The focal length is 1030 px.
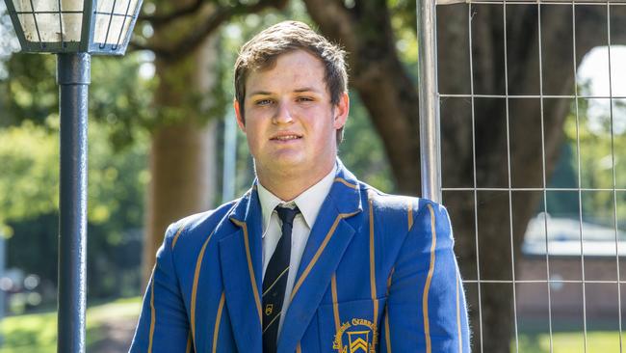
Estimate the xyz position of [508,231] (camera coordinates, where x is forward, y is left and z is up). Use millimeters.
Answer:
(7746, -1471, -418)

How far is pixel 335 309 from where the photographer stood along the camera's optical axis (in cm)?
269

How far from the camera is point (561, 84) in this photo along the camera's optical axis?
26.4ft

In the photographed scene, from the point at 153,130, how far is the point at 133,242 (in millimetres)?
32097

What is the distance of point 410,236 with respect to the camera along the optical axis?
2.73 m

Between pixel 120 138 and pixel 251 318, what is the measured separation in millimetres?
8942

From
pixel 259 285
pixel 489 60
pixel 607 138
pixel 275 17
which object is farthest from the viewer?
pixel 275 17

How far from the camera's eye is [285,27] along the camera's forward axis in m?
2.86

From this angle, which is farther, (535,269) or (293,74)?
(535,269)

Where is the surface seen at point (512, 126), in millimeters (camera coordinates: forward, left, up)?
(8031, -1563, 388)

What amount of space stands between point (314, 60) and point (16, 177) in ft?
89.4

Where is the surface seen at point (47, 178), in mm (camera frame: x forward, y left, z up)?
(29516, 7626, -69)

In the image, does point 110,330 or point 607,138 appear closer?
point 607,138

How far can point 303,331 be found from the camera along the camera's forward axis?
266cm

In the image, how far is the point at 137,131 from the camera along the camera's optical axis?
12.8 m

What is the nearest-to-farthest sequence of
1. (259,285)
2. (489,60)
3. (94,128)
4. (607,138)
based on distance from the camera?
(259,285), (489,60), (607,138), (94,128)

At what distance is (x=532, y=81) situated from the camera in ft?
26.5

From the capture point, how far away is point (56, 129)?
11.5 m

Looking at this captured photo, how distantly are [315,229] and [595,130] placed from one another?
35.0 feet

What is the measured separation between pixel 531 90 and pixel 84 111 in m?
5.31

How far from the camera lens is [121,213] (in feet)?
126

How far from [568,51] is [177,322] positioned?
232 inches

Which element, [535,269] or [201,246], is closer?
[201,246]
